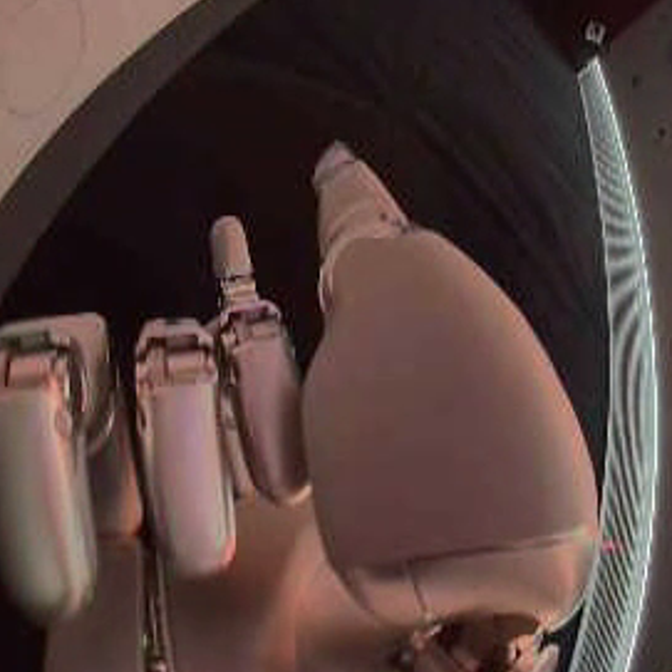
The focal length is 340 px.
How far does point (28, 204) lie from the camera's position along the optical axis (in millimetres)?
179

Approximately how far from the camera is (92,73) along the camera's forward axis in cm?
16.7

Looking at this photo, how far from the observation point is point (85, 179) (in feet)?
0.785

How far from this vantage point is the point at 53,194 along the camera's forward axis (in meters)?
0.205

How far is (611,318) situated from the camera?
4.112ft

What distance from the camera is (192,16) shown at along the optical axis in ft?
0.816
